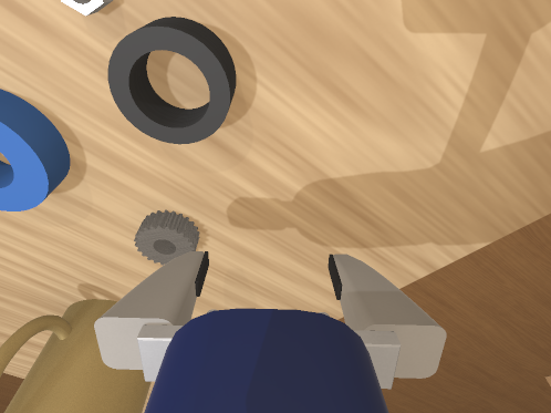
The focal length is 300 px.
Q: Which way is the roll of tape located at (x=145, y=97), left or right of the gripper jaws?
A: left
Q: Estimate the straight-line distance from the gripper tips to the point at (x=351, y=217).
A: about 5.8 cm
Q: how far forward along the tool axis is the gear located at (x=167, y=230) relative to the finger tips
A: about 2.2 cm
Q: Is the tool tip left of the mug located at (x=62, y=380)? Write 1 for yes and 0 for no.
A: 0
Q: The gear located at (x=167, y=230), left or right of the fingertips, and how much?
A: left 5.8 cm
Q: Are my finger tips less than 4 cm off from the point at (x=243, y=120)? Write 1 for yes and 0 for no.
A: 0
